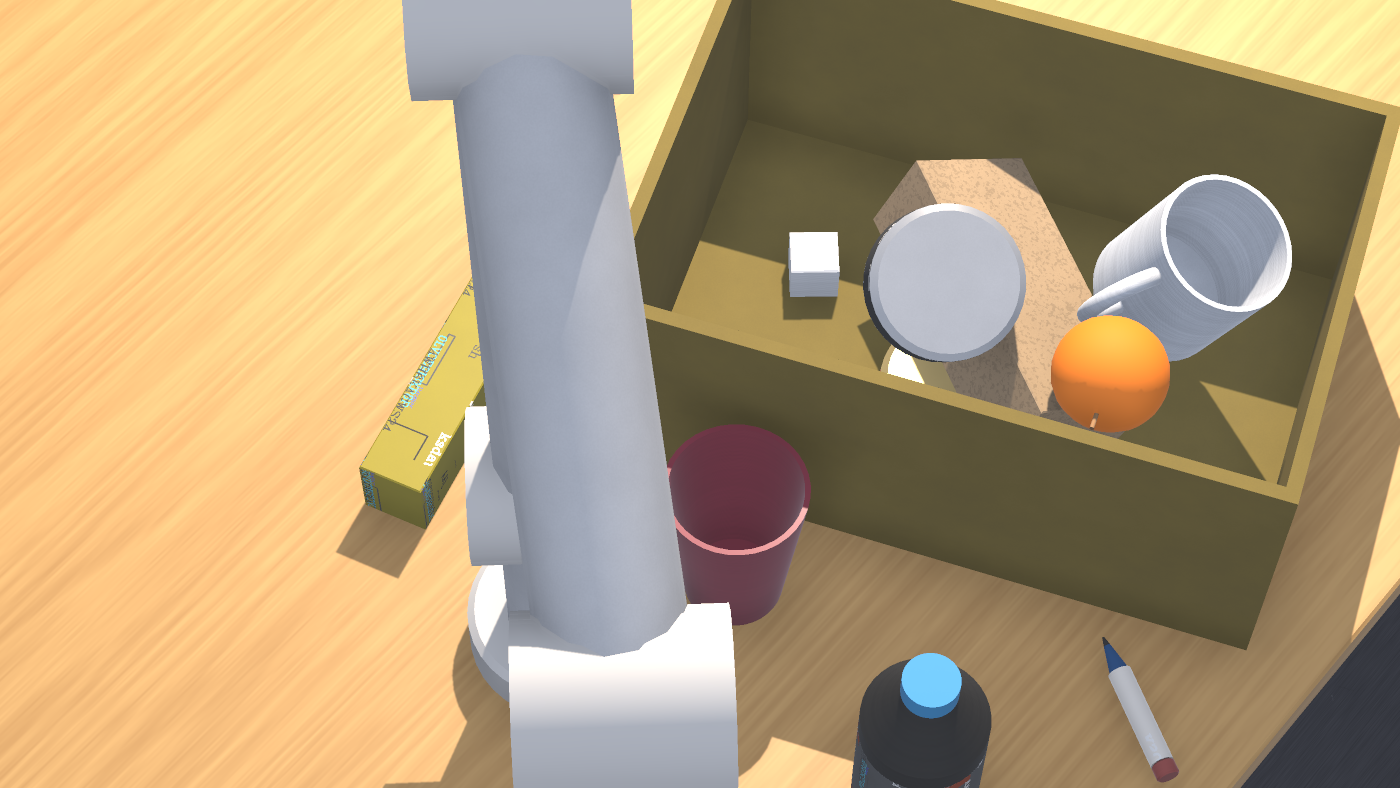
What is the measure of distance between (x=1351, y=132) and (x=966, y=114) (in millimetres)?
229

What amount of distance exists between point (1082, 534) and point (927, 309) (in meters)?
0.148

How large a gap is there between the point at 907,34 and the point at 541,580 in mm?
660

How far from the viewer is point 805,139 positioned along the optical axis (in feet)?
6.279

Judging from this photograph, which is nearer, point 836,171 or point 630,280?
point 630,280

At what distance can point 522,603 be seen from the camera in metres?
1.663

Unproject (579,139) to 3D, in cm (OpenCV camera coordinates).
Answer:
(-4.6, -9.8, 121.4)

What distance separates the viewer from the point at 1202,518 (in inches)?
64.58

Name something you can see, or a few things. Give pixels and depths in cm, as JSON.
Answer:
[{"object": "bottle", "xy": [922, 727], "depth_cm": 158.2}, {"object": "block", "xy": [813, 264], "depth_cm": 183.5}]

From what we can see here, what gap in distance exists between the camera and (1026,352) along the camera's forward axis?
5.632 feet

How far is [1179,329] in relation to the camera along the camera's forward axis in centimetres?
171.9

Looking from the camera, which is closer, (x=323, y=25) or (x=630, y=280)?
(x=630, y=280)

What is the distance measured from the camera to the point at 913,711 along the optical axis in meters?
1.575

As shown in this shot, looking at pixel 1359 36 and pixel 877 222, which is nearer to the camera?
pixel 877 222

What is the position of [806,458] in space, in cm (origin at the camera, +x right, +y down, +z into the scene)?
(5.8, 3.5, 172.3)

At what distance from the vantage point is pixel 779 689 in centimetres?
173.1

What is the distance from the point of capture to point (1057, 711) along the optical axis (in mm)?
1725

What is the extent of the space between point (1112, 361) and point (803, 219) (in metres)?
0.290
